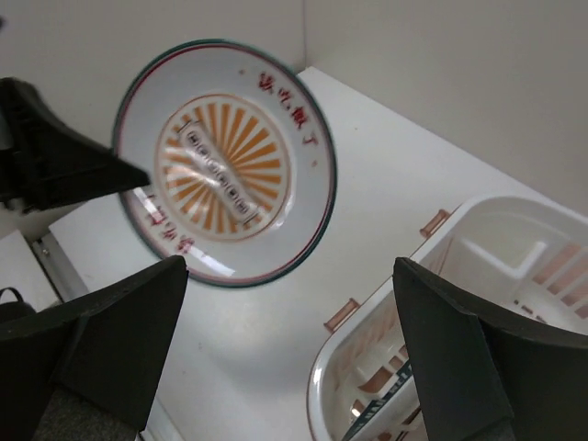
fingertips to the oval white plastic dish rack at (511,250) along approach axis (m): 0.202
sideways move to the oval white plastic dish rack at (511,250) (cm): right 29.0
